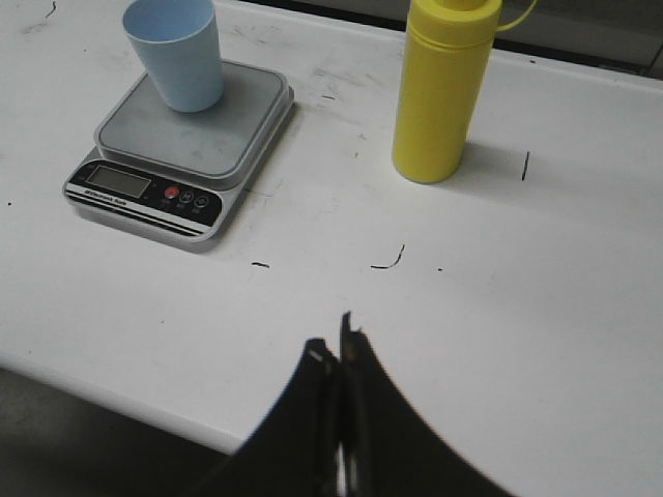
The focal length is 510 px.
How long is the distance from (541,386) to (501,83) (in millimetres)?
327

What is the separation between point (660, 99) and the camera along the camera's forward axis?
52.8 centimetres

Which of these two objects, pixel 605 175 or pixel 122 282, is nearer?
pixel 122 282

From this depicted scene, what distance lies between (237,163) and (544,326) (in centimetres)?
28.0

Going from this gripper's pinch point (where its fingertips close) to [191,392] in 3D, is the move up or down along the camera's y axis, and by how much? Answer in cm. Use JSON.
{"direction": "down", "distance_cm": 7.9}

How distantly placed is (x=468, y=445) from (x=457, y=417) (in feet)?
0.061

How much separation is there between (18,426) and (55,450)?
101 mm

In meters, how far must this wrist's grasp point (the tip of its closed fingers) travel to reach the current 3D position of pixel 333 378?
0.024

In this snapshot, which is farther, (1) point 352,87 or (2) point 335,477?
(1) point 352,87

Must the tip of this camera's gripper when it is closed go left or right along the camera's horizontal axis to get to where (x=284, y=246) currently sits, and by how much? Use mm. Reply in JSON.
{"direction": "left", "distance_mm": 41}

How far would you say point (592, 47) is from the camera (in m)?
0.547

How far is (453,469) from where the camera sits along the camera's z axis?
65mm

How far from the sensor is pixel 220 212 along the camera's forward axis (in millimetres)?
429

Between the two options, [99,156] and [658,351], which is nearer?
[658,351]

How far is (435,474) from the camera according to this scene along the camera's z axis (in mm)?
64

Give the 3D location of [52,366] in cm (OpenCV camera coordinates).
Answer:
(-20.3, 9.5, 37.8)

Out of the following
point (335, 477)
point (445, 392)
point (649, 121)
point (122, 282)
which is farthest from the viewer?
point (649, 121)

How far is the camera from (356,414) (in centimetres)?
8.1

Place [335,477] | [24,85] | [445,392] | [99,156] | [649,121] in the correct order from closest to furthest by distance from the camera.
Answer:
[335,477] → [445,392] → [99,156] → [649,121] → [24,85]

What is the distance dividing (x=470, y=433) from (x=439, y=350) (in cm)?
6.0

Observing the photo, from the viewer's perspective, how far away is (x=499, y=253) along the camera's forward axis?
16.84 inches

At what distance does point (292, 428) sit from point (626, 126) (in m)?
0.541

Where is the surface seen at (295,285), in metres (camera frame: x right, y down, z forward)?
(-0.027, 0.040, 0.413)

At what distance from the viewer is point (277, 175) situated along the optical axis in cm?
47.9

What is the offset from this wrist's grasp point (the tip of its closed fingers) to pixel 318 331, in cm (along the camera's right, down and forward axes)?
(-1.1, 4.1, 27.4)

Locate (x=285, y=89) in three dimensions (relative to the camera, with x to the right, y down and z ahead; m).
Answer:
(-0.042, -0.141, 0.492)

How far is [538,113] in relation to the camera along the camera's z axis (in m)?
0.520
